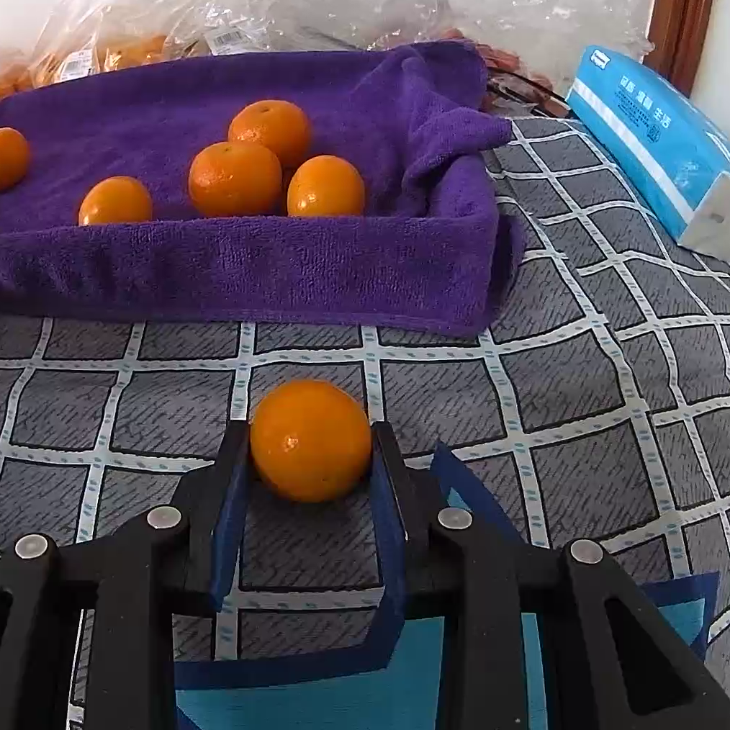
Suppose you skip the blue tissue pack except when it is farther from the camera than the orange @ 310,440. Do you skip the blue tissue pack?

No

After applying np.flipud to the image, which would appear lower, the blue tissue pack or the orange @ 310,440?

The blue tissue pack

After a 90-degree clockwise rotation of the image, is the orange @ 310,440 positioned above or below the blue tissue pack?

Above

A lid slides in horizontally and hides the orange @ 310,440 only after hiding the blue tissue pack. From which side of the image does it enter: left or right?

Right

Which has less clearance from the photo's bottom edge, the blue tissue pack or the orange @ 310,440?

The orange

